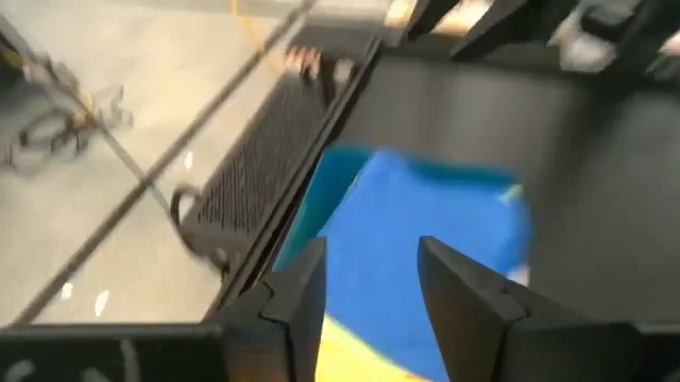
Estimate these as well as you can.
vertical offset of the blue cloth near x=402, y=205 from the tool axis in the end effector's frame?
down by 4.7cm

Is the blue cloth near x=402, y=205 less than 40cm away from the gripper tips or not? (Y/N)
Y

